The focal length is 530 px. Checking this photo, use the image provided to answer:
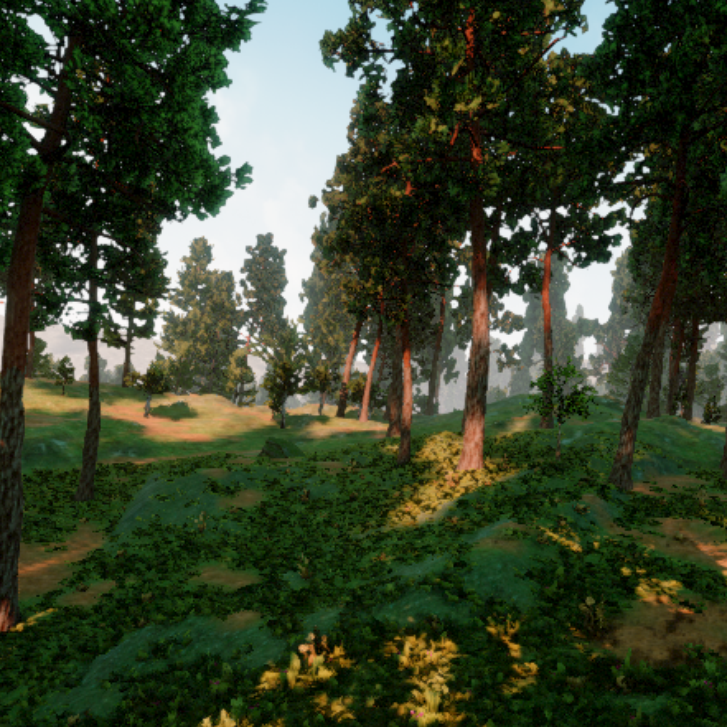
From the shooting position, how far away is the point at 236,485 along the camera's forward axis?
28.2m

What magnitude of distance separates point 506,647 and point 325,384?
149ft

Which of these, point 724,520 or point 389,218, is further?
point 389,218

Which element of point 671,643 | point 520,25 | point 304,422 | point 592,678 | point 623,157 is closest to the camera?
point 592,678

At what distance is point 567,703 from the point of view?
7.59m

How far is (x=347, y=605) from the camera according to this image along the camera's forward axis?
12.5 metres

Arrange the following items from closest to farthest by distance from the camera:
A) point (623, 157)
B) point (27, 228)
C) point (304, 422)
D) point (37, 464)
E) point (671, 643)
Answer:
point (671, 643)
point (27, 228)
point (623, 157)
point (37, 464)
point (304, 422)

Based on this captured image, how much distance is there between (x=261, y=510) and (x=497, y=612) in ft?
52.1

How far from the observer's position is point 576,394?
27.6 meters

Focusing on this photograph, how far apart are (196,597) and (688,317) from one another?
63.1 meters

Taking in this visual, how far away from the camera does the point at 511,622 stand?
10567 mm

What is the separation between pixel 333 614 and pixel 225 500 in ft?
47.8

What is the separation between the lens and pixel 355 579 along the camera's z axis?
52.0 ft

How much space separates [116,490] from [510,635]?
26031 mm

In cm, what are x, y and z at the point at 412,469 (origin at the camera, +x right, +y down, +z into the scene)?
(305, 630, 3039)

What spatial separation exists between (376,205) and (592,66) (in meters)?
12.6

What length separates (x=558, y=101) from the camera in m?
40.7

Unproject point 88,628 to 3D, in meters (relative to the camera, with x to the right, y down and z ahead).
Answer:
(-7.87, 7.77, 15.70)

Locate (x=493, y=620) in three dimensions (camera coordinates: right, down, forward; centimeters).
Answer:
(292, 574, 1105)

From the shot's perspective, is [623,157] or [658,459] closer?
[623,157]

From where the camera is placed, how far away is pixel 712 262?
24.0m

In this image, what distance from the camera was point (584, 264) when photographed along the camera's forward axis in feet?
145
